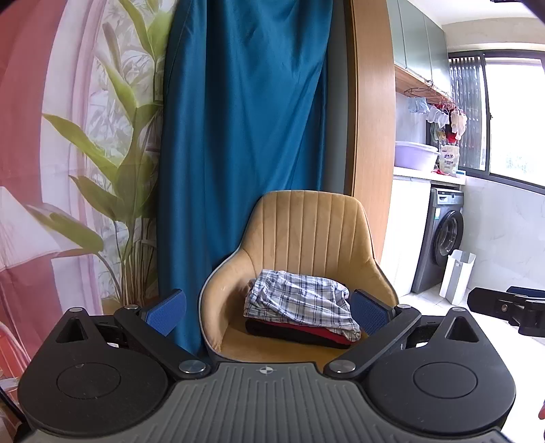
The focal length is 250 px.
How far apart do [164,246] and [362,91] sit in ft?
3.262

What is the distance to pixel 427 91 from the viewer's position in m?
1.481

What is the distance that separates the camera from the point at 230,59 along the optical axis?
1.657 ft

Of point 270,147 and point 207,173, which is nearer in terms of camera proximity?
point 207,173

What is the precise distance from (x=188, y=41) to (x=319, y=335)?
666mm

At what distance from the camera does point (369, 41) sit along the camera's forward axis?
2.852 ft

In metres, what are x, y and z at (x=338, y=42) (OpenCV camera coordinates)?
(0.318, -0.846, 0.900)

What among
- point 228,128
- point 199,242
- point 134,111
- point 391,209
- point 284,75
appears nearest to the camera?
point 134,111

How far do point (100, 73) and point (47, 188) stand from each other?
186mm

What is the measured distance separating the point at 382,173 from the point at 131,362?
49.47 inches

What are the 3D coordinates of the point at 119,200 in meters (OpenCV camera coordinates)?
(-0.239, -0.048, 0.367)

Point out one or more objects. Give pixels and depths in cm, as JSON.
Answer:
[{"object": "red garment", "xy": [320, 332], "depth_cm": 53.0}, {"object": "mustard velvet chair", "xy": [307, 222], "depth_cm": 81.9}, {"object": "plaid pants", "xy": [301, 300], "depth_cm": 58.6}]

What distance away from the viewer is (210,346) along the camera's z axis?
0.550m

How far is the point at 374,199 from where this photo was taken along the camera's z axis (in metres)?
1.149

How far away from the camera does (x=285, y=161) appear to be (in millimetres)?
873

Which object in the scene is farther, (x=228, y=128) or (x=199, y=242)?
(x=228, y=128)

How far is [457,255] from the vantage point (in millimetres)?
1685

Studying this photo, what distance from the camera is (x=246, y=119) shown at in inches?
25.14
